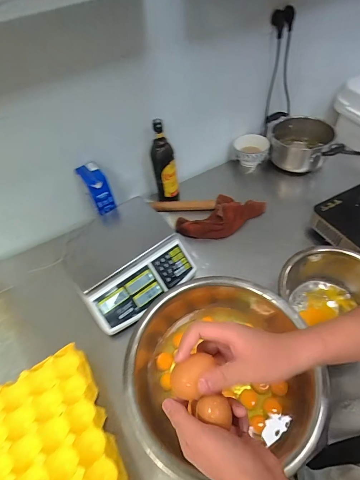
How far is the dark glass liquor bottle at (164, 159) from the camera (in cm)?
87.0
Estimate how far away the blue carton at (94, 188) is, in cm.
81.6
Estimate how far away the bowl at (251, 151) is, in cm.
110.5
